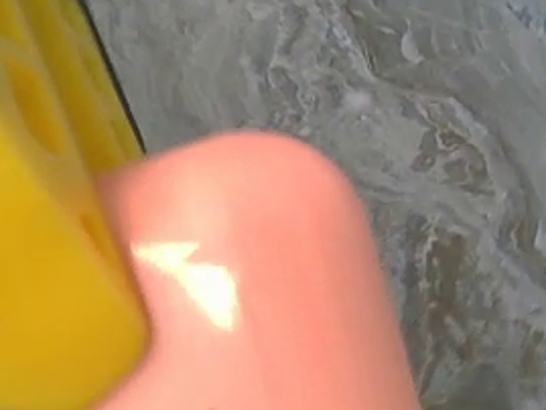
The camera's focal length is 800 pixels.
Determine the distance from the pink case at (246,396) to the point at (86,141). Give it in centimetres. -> roughly 4.2cm
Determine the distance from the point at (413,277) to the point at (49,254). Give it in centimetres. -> roughly 36.8cm
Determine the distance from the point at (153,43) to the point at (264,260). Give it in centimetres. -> roughly 42.3cm
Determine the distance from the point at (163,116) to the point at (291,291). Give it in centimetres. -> roughly 37.8cm
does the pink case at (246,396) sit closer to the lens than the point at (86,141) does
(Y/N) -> Y
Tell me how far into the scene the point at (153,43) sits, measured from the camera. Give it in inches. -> roughly 19.2in
